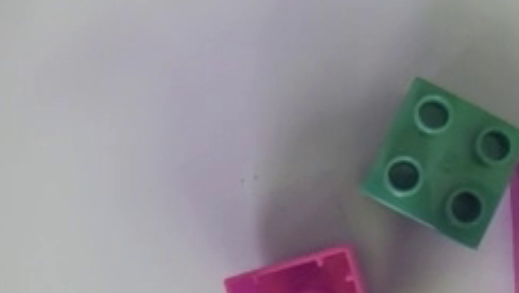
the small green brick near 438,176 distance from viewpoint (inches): 4
